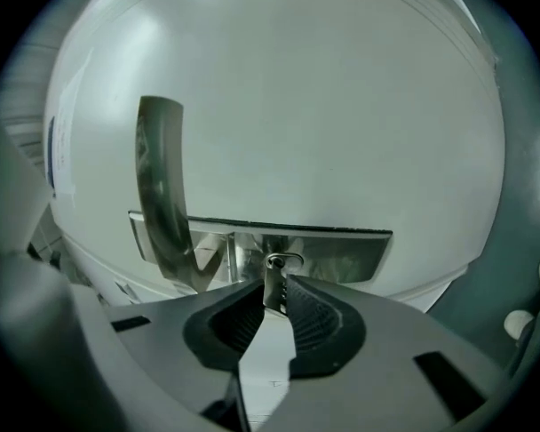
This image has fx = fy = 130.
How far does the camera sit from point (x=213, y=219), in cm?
It's about 13.9cm away.
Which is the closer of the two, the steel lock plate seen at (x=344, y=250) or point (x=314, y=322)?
Point (x=314, y=322), by the look of it.
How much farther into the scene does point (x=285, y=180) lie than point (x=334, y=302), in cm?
6.2cm behind.
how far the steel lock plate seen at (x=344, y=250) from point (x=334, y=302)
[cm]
Straight line: 9.8cm.
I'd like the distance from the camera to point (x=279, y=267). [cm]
Its depth is about 14.7cm.
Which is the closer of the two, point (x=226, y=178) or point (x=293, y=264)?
Pretty sure it's point (x=226, y=178).
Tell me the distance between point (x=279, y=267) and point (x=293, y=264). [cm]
My estimate is 1.7cm.
